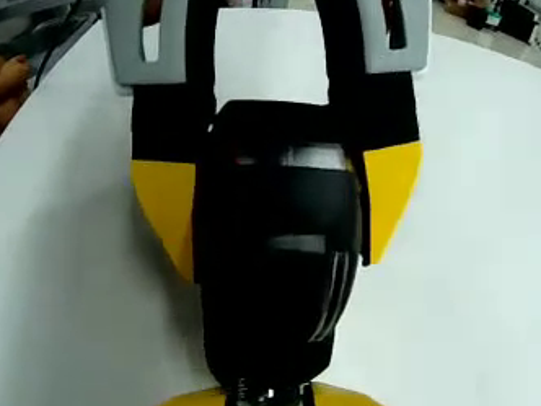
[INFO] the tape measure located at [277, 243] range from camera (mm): 81
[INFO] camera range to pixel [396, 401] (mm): 117
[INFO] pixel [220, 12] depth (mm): 391
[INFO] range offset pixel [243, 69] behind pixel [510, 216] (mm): 88
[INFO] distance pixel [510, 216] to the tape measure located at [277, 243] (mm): 198
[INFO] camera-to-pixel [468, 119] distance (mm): 270
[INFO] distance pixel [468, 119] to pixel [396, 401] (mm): 254
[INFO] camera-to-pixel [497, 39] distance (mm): 3171
